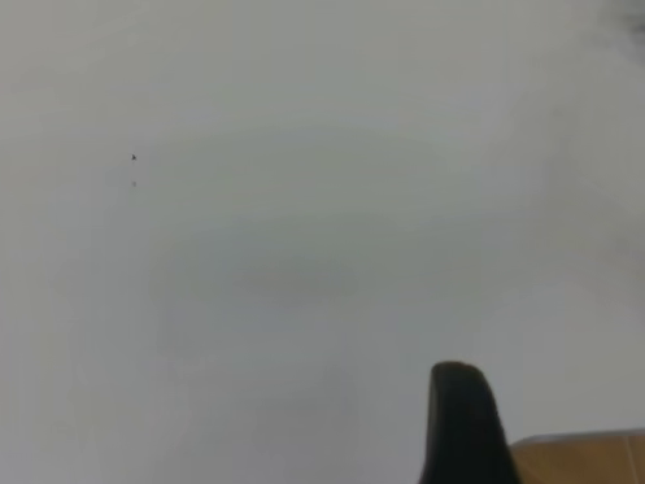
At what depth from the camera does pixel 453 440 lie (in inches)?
3.94

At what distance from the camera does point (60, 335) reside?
49.4cm

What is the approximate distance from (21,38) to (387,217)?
305mm

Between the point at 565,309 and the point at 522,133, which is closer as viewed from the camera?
the point at 565,309

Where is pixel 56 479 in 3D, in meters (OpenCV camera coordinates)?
(-0.152, 0.136, 0.458)

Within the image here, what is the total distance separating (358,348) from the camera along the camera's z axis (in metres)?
0.489

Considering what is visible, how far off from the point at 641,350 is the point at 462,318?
10.8 cm

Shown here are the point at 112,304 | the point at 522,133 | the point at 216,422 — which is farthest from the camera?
the point at 522,133

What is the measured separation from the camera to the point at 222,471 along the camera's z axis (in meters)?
0.459

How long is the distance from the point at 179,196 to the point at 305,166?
0.088 m

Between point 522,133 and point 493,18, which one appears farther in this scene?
point 493,18

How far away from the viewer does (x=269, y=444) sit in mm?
465

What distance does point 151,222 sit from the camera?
52.7 centimetres

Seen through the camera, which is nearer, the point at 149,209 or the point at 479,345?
the point at 479,345

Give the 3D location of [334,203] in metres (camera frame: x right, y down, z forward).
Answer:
(0.008, -0.026, 0.532)

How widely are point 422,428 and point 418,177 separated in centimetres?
17.0

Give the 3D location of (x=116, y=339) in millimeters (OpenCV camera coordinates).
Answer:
(-127, 60, 493)

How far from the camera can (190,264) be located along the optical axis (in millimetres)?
514

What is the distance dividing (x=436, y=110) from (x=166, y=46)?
0.670ft

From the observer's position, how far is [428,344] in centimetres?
48.9

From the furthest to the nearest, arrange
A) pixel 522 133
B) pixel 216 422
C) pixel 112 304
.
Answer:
pixel 522 133, pixel 112 304, pixel 216 422

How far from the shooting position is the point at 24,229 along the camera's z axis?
0.526m

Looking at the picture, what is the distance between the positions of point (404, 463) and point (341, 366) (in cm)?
6.7
